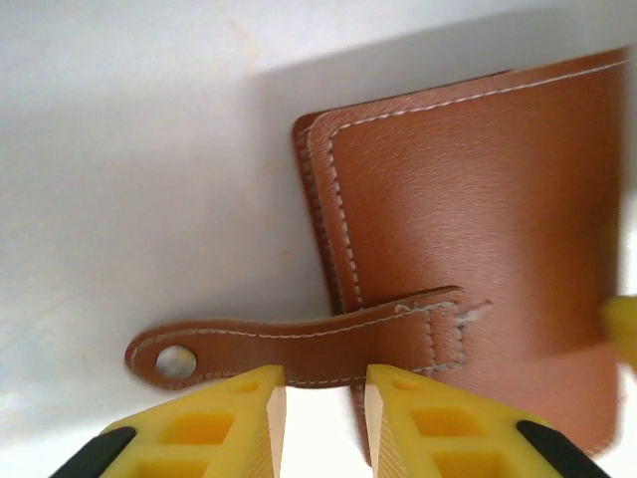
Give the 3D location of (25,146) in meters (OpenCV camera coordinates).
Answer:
(-0.066, -0.021, 0.087)

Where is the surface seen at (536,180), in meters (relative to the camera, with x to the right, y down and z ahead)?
(0.047, -0.012, 0.083)

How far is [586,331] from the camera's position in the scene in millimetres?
94

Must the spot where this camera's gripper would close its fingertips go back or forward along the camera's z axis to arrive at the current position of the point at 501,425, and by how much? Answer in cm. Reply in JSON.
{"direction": "back", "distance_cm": 3.2}

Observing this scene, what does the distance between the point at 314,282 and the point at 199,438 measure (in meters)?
0.05

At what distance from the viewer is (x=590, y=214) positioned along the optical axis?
87 mm

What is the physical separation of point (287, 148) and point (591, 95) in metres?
0.07

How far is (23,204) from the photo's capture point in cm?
9.0

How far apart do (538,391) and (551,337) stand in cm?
1.5

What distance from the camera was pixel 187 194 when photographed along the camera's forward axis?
95mm

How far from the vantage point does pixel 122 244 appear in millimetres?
96

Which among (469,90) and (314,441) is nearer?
(469,90)

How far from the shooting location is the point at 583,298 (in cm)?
9.2

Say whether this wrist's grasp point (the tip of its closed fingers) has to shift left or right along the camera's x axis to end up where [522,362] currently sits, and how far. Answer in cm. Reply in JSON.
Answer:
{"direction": "right", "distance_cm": 4.7}

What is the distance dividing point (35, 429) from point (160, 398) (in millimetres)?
33

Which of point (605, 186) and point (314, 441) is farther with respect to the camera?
point (314, 441)

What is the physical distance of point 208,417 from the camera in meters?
0.07

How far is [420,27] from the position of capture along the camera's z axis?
9.6 cm

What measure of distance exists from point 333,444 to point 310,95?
3.95 inches

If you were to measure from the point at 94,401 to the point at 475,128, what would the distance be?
11.5cm

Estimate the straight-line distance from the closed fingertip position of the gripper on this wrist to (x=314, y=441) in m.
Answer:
0.04

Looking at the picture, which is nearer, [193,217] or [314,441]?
[193,217]

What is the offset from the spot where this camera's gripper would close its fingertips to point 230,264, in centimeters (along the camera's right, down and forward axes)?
(-2.4, -2.8, 0.8)

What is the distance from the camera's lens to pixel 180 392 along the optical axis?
98 mm

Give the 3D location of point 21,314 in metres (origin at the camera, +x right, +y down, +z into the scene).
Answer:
(-0.073, 0.019, 0.095)
